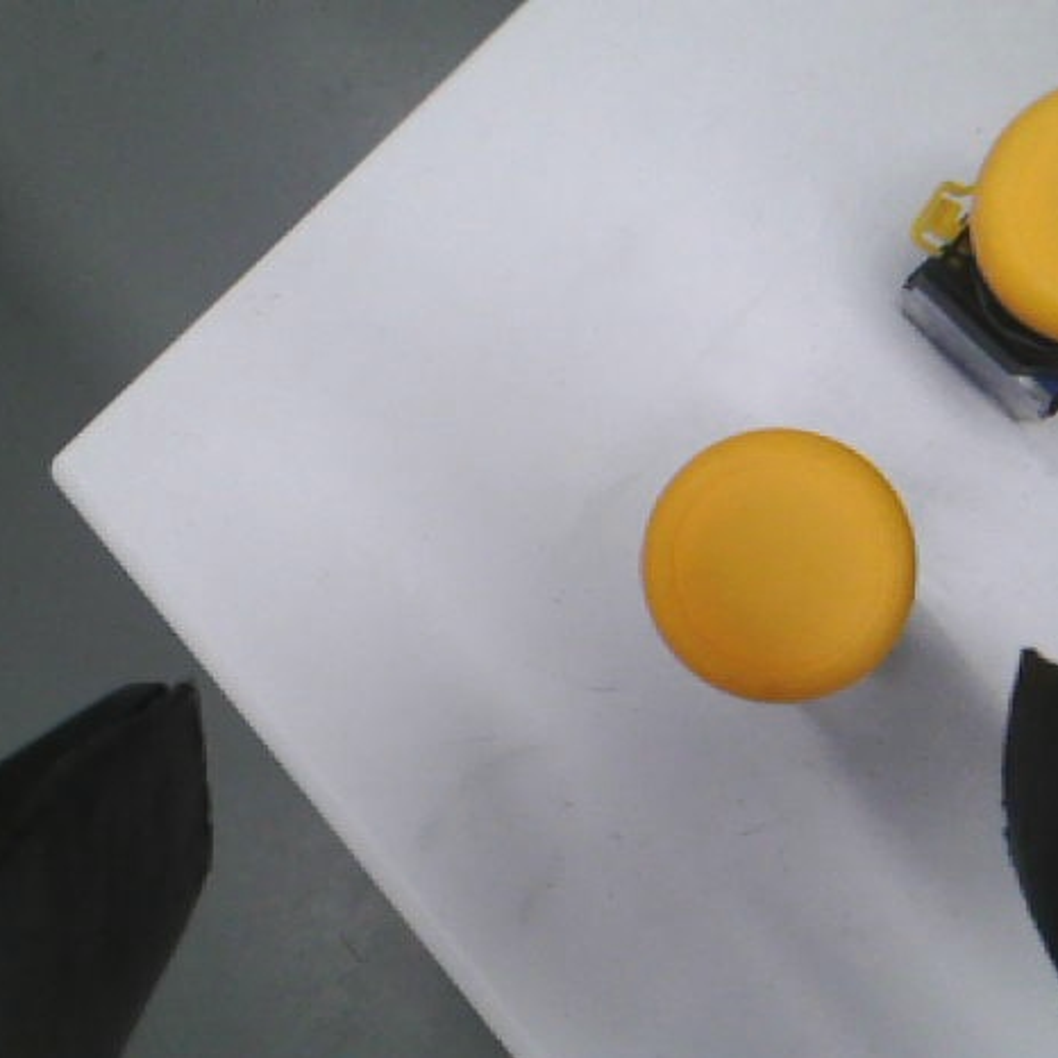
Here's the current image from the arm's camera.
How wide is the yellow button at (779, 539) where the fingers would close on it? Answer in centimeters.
My estimate is 3.7 centimeters.
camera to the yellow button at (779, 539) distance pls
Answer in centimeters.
Around 15.3 centimeters.
